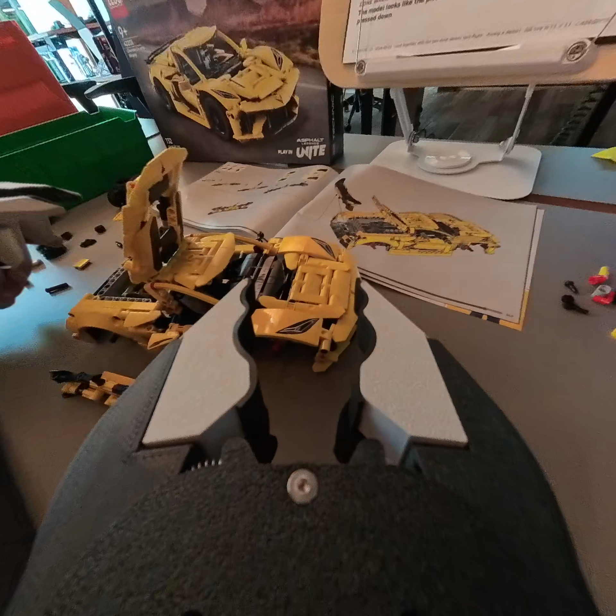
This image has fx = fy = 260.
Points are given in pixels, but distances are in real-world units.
Any idea how far the spot at pixel (x=136, y=101) is from the spot at pixel (x=425, y=108)?
Straight line: 2690 mm.
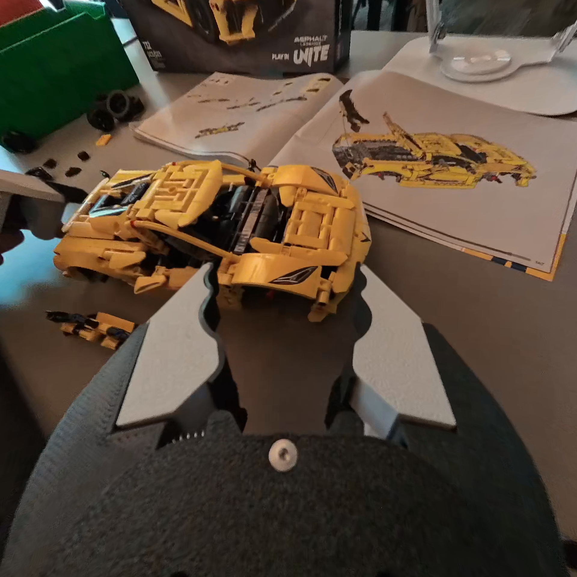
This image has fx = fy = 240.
Any idea how far the spot at pixel (x=289, y=190) is from the spot at pixel (x=423, y=244)?
Straight line: 118 mm.
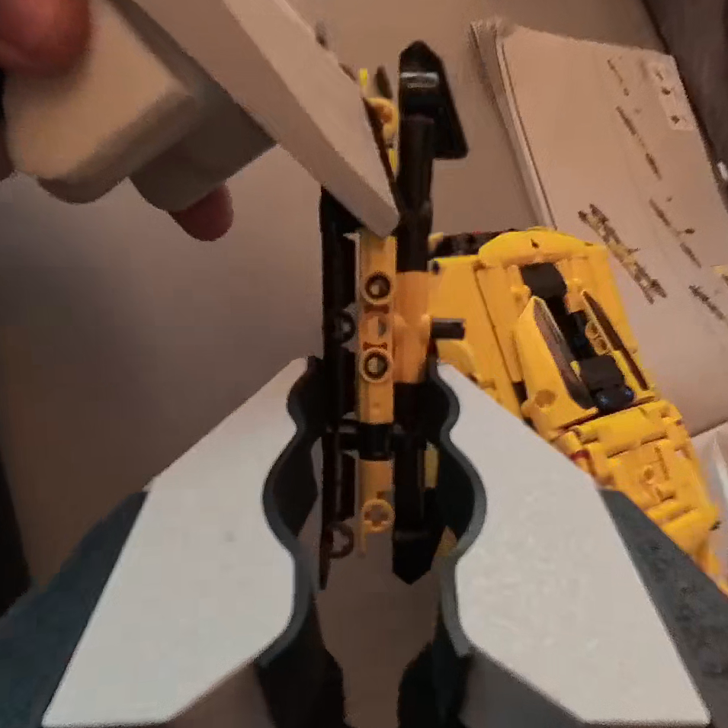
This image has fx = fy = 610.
Any idea how far the spot at pixel (x=383, y=384) is from the spot at pixel (x=574, y=91)?
Straight line: 347 mm.
